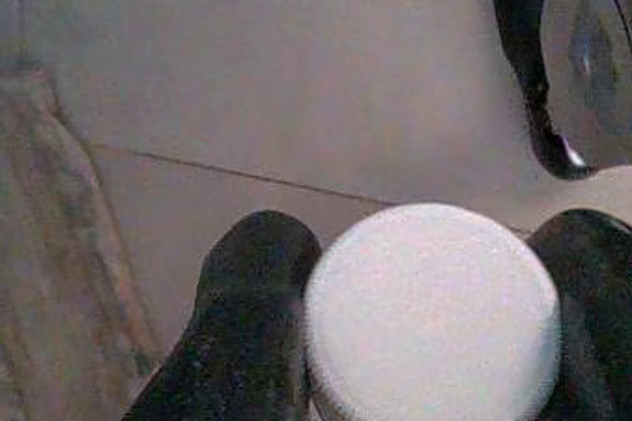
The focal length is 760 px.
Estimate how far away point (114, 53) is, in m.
0.59
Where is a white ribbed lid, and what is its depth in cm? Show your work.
Pixel: (430, 307)
Endpoints: (309, 336), (558, 336)
Size in pixels = 558 - 309 = 249 px
Actual size ≈ 2.6 cm
Depth = focal length · actual size / size in pixels = 760 · 2.6 / 249 = 7.9 cm
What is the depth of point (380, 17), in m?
0.56
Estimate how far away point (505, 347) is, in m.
0.08
